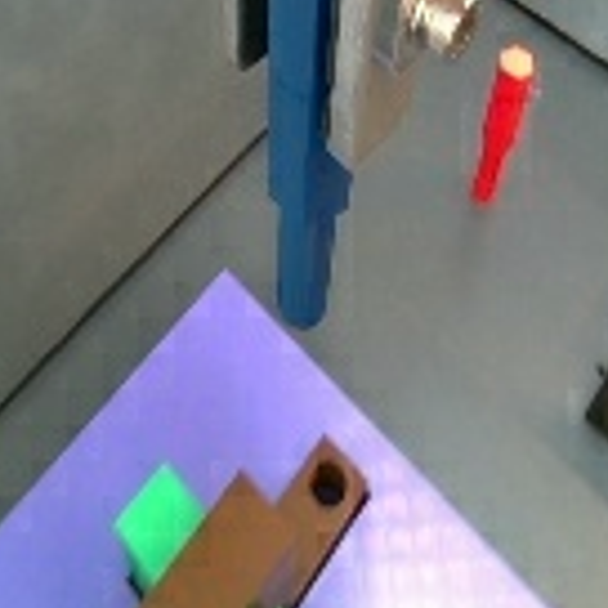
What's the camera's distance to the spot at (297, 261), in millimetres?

191mm

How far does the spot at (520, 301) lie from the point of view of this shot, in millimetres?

492mm

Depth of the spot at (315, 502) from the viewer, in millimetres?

360mm

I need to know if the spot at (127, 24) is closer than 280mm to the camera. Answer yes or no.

no

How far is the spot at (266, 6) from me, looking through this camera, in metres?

0.150m

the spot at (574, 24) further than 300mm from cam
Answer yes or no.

yes

